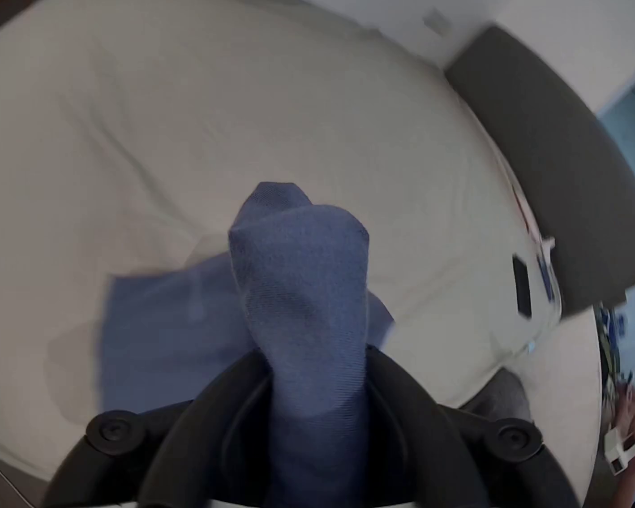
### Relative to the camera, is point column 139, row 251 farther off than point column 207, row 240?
No.

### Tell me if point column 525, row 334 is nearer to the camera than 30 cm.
No.

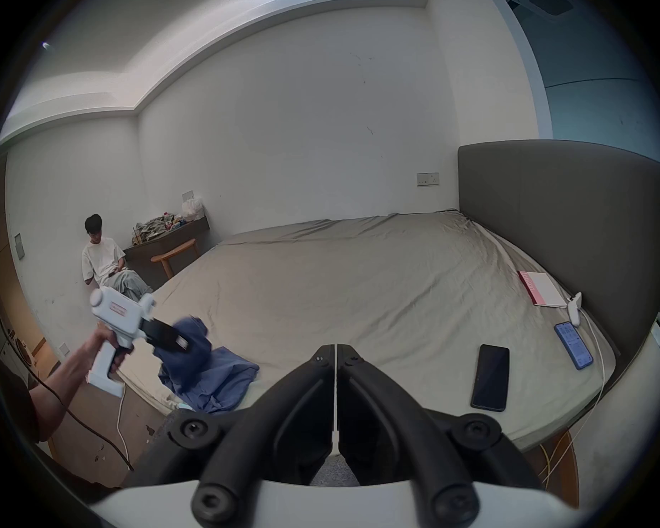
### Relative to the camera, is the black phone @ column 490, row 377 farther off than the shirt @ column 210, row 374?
No.

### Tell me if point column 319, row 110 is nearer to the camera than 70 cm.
No.

